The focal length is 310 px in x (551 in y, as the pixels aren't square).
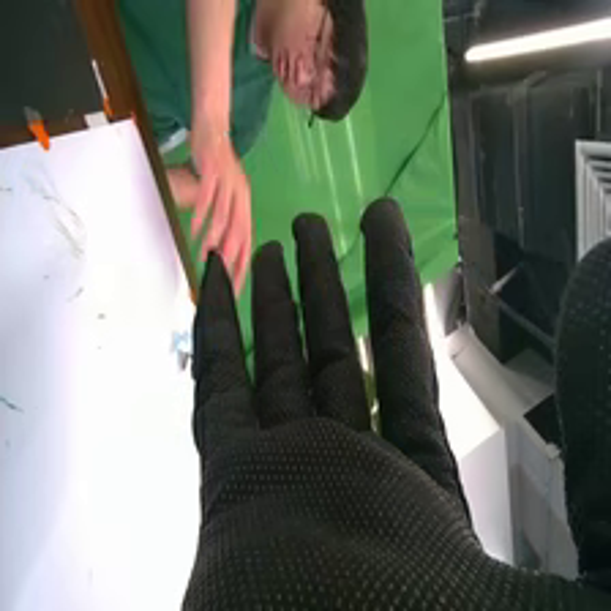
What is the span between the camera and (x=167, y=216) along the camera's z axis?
1.449 feet

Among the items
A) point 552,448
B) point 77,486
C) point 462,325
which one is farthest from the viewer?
point 462,325

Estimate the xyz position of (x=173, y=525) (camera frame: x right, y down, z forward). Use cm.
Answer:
(-12.3, 11.4, 27.9)

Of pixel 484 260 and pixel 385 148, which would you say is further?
pixel 484 260

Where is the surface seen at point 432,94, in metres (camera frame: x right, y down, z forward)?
(0.551, -0.524, 1.365)

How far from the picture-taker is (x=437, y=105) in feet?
4.518

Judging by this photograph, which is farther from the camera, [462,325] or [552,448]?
[462,325]

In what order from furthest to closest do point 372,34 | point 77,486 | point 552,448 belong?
1. point 552,448
2. point 372,34
3. point 77,486

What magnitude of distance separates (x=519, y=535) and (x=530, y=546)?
0.281 feet

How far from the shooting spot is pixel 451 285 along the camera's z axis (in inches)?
133.07

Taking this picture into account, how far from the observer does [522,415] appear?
2639mm

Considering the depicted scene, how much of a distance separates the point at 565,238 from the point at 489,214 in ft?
1.889

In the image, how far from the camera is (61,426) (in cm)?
18.8

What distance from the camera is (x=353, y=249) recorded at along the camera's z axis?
4.851ft

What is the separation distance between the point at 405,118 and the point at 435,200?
0.892ft

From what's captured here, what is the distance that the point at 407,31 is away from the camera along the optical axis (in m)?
1.301

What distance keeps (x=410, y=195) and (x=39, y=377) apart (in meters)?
1.457

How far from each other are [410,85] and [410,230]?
371 mm

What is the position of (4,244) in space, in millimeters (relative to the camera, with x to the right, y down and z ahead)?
(-177, -19, 178)

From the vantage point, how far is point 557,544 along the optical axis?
2392 millimetres

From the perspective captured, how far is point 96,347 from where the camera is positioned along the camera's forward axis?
0.234m

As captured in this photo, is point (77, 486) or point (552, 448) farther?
point (552, 448)

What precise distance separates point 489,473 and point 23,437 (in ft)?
10.110
